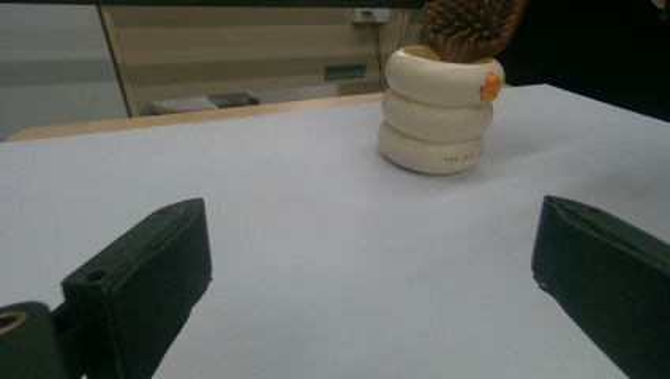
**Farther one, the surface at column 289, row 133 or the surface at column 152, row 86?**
The surface at column 152, row 86

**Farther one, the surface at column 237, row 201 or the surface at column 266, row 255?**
The surface at column 237, row 201

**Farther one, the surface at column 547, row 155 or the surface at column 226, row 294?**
The surface at column 547, row 155

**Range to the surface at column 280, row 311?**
Approximately 182 millimeters

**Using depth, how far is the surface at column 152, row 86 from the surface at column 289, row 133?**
Approximately 1144 millimeters

